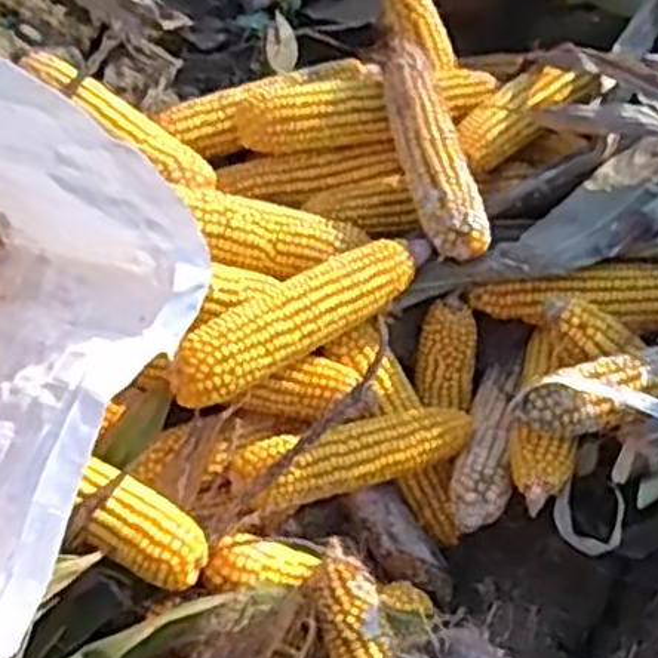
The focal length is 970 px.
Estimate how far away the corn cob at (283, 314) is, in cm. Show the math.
Opposite edges: (171, 391), (425, 242)
Actual span ≈ 21.3 cm
Apparent span = √((425 − 171)² + (391 − 242)²) = 294 px
Distance from the camera = focal length × actual span / apparent span = 970 × 21.3 / 294 = 70.3 cm
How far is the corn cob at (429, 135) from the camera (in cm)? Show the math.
Opposite edges: (389, 36), (472, 259)
Actual span ≈ 18.5 cm
Apparent span = √((472 − 389)² + (259 − 36)²) = 238 px
Distance from the camera = focal length × actual span / apparent span = 970 × 18.5 / 238 = 75.4 cm
